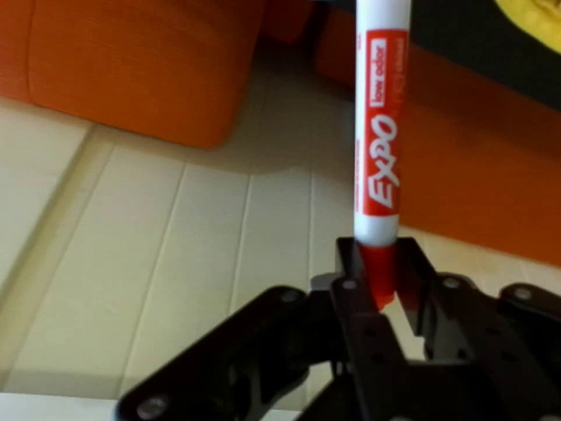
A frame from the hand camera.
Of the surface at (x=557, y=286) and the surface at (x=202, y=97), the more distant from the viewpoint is the surface at (x=557, y=286).
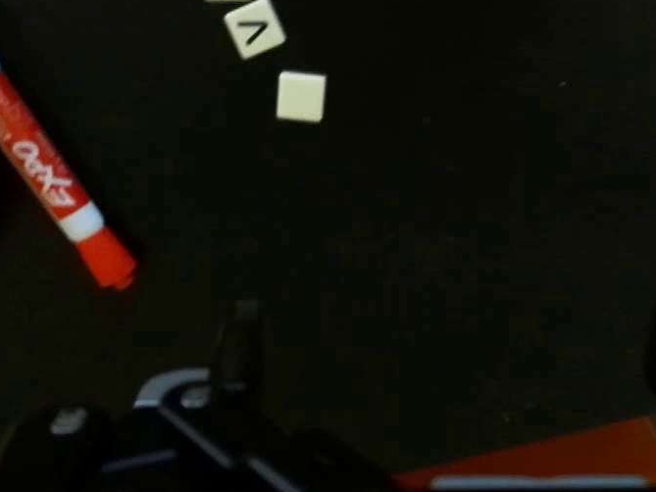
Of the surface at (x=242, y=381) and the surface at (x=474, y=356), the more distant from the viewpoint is the surface at (x=474, y=356).
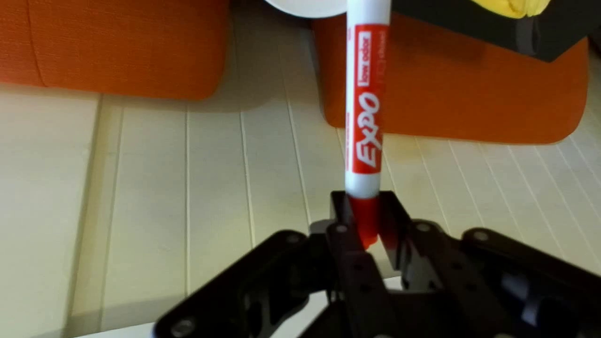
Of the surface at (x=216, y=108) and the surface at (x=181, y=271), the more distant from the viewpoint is the surface at (x=216, y=108).
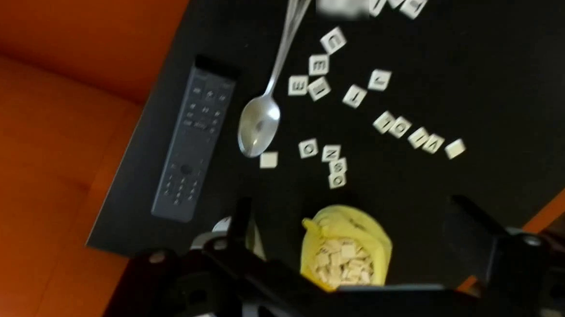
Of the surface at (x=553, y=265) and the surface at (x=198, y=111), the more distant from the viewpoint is the surface at (x=198, y=111).
